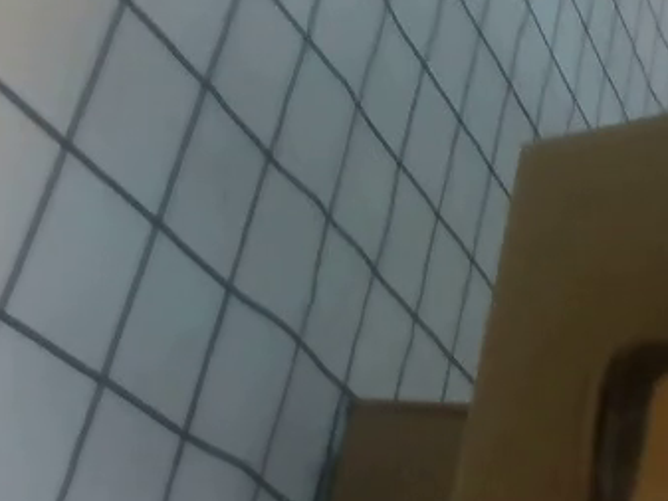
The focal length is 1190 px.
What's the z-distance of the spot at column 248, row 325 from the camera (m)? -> 0.37 meters.
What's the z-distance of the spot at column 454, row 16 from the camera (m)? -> 0.53 meters.
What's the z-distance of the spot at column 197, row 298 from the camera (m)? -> 0.35 meters.
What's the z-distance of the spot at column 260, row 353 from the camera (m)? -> 0.38 meters.
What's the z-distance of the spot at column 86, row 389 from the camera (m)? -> 0.30 meters.
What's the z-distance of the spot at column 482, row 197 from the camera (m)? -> 0.55 meters.
